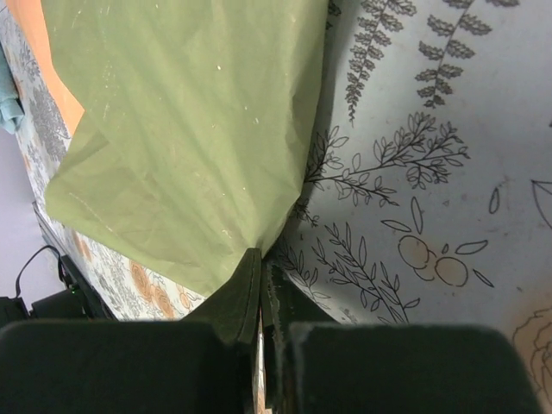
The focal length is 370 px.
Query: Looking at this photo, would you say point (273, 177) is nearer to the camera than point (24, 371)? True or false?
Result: false
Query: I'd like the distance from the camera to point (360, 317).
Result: about 125 millimetres
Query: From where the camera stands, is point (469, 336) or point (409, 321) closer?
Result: point (469, 336)
